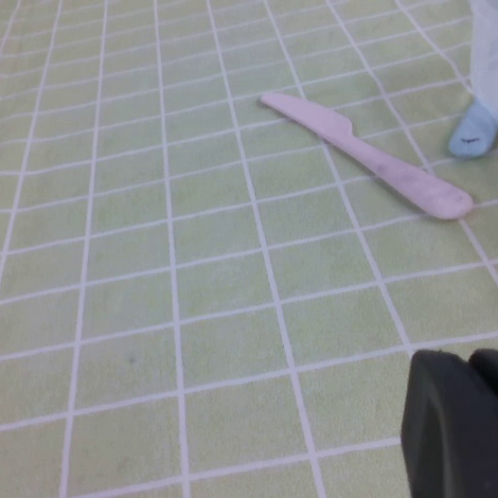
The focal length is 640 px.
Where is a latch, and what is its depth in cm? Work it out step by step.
Location: (473, 131)
Endpoints: (458, 122), (494, 143)
Apparent size = sqrt((494 - 458)^2 + (143 - 122)^2) = 42 px
Actual size: about 2.6 cm
Depth = focal length * actual size / apparent size = 640 * 2.6 / 42 = 39.6 cm
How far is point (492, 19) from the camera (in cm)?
36.3
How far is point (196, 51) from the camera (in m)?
0.552
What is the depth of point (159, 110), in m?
0.491
